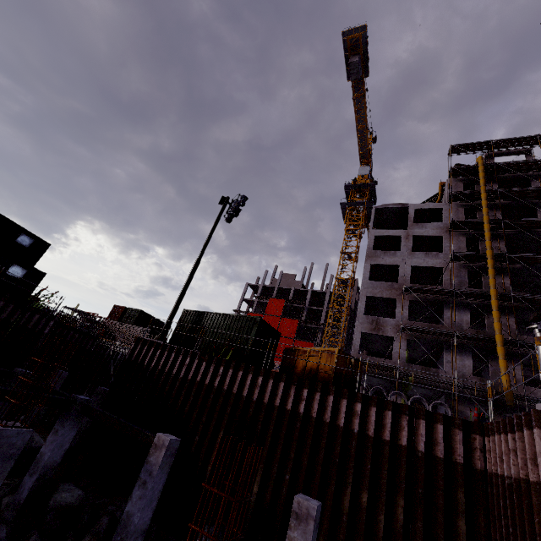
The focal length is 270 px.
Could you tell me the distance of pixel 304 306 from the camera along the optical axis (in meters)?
57.5

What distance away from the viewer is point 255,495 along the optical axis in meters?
9.35

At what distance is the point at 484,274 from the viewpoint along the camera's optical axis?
996 inches

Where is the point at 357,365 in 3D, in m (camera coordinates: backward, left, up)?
(-12.38, -4.01, -4.35)

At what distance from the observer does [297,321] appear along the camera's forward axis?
53781 mm

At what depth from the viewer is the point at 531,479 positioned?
531cm

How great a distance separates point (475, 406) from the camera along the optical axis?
22969mm

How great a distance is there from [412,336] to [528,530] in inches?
760

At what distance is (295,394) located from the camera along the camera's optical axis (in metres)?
10.7

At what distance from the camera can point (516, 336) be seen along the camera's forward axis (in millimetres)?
20719

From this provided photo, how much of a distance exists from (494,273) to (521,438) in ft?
72.5

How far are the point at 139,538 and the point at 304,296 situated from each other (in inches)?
2196

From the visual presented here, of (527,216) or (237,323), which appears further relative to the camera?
(527,216)

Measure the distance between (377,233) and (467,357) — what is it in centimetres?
1540

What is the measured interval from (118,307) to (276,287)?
3345 cm

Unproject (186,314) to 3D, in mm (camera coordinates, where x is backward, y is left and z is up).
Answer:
(-17188, 5344, -2766)

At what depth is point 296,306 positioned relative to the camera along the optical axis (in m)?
58.4

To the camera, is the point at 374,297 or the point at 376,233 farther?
the point at 376,233

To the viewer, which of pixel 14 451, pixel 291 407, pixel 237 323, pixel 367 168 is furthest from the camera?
pixel 367 168

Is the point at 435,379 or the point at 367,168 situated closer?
the point at 435,379

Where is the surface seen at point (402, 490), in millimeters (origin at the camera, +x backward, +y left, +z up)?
(-8141, -3981, -6627)

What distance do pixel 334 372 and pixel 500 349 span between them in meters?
16.5

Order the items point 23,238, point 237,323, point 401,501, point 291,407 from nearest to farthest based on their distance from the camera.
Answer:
point 401,501 < point 291,407 < point 237,323 < point 23,238
